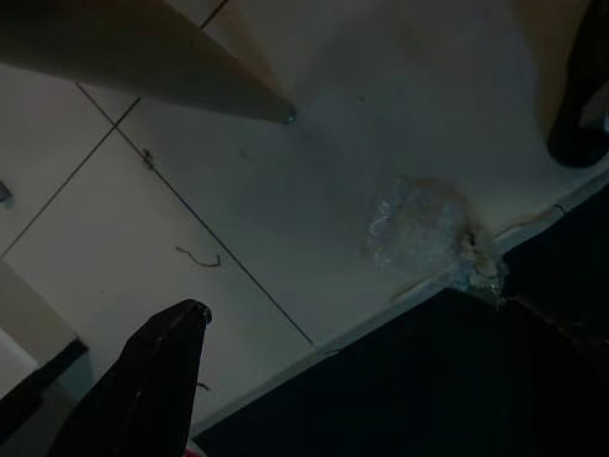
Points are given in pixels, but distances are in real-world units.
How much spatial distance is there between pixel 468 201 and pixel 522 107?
122 millimetres

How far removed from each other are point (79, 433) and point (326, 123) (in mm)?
576

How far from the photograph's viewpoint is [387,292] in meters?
0.676

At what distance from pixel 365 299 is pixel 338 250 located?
81 mm

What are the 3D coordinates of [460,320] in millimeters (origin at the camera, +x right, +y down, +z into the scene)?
(210, 124, 659)

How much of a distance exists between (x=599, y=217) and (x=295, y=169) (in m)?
0.371

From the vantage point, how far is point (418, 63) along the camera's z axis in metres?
0.572

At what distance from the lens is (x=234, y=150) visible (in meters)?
0.667

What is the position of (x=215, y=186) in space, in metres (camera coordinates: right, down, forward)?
(-0.123, -0.057, 0.697)

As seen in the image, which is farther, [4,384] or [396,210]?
[4,384]

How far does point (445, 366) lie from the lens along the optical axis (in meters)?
0.693

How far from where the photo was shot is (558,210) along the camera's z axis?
1.905 ft

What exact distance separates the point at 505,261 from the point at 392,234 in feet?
0.476

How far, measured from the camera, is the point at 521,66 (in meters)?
0.548

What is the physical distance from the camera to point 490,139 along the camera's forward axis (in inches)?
22.70

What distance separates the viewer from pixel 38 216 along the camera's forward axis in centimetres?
81.3

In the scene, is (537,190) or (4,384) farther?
(4,384)

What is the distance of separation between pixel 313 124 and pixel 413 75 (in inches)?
5.23

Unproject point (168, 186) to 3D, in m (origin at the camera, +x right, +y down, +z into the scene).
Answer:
(-0.193, -0.059, 0.720)

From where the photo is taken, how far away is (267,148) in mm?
652
